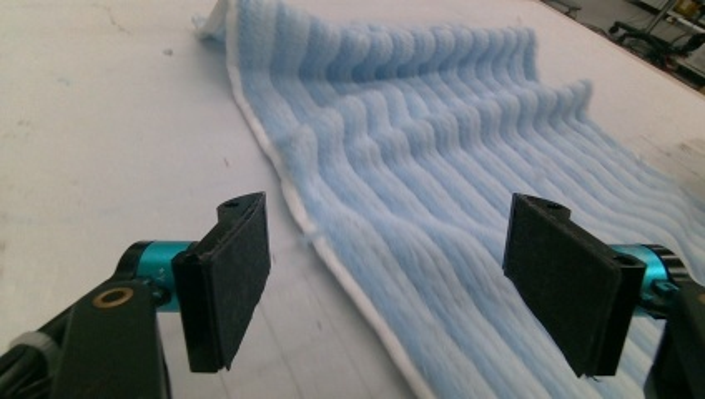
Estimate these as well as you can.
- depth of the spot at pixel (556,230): 81 mm
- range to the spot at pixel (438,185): 194 mm
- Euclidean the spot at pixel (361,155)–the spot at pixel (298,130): 36 mm
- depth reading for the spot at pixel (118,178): 148 mm
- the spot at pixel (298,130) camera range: 193 mm
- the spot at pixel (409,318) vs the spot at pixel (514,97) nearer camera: the spot at pixel (409,318)
